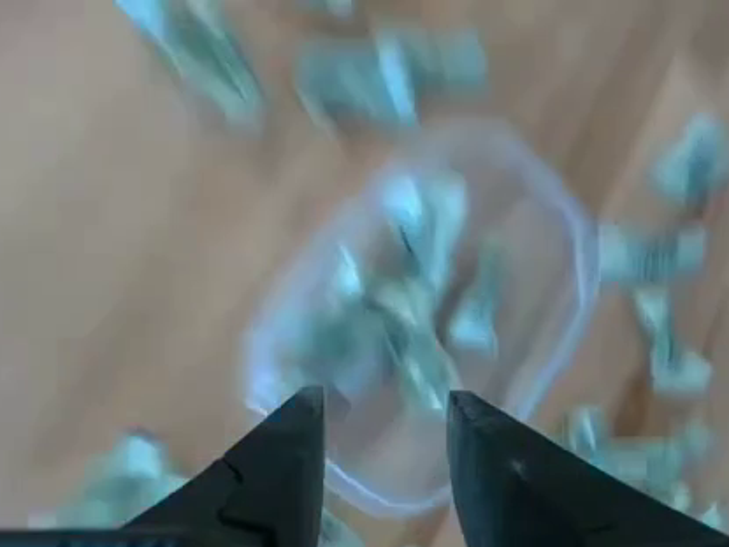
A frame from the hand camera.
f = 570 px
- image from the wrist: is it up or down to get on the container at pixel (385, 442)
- In image space, the end effector points at the container after moving down.
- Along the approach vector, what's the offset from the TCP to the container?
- Looking down the gripper's axis, the fingertips are behind the container by 0.112 m.
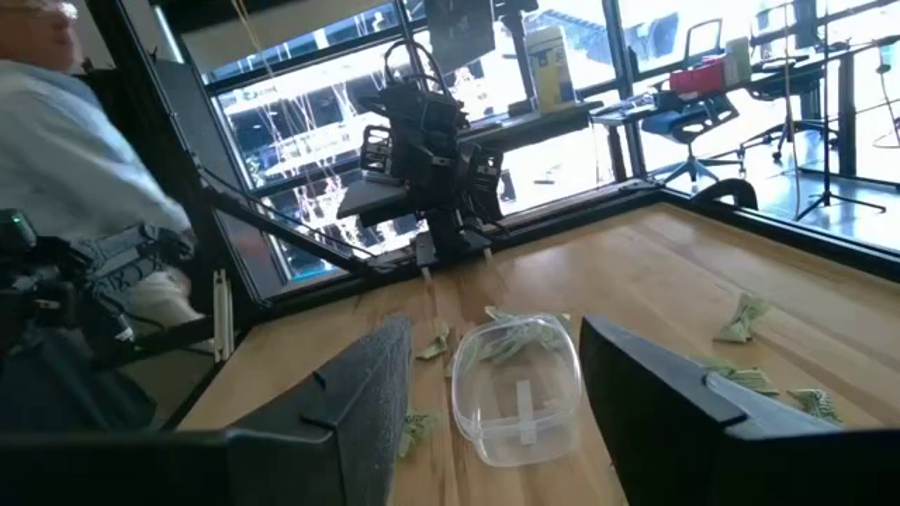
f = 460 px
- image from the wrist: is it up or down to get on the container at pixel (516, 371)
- In image space, the end effector points at the container at pixel (516, 371) after moving down.
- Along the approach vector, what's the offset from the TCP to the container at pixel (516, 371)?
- Looking down the gripper's axis, the fingertips are behind the container at pixel (516, 371) by 0.263 m.
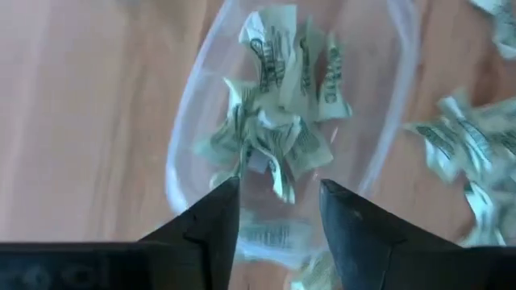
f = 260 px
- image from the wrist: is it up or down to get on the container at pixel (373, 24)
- In image space, the end effector points at the container after moving up.
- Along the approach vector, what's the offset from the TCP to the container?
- Looking down the gripper's axis, the fingertips are behind the container by 0.093 m.
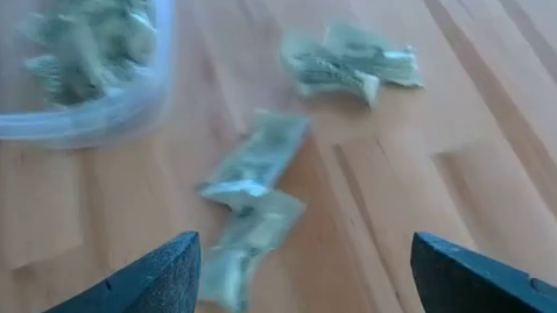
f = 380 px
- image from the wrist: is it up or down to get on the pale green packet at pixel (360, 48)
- In image space, the end effector points at the pale green packet at pixel (360, 48) after moving up.
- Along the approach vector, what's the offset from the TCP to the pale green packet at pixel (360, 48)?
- Looking down the gripper's axis, the fingertips are behind the pale green packet at pixel (360, 48) by 0.118 m.
